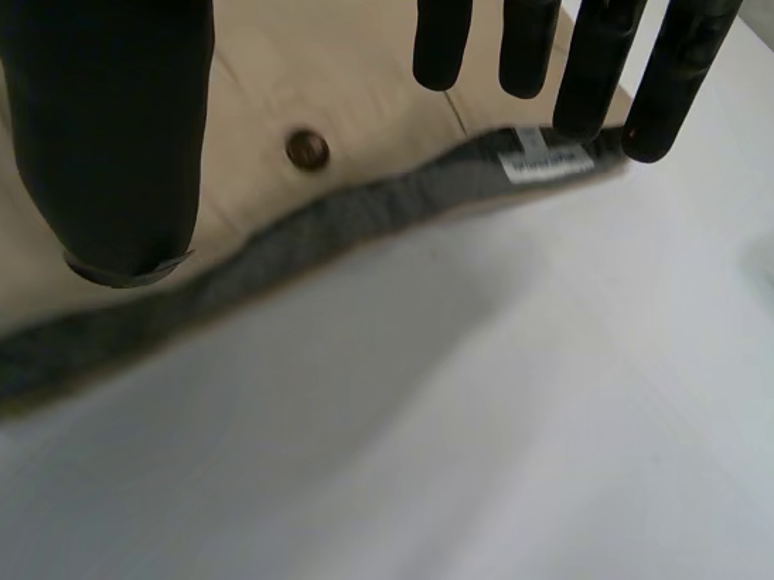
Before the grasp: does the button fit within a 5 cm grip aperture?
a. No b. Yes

b

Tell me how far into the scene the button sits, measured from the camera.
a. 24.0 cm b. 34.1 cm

a

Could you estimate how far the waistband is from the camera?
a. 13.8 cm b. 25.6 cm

b

